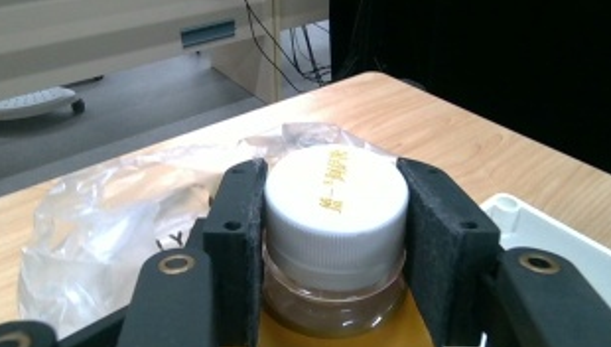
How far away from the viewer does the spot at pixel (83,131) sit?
1.67 m
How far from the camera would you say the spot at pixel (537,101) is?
1.35 m
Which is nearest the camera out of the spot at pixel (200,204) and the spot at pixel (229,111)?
The spot at pixel (200,204)
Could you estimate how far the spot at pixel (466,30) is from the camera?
1.47 m
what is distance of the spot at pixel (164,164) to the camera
0.35 m
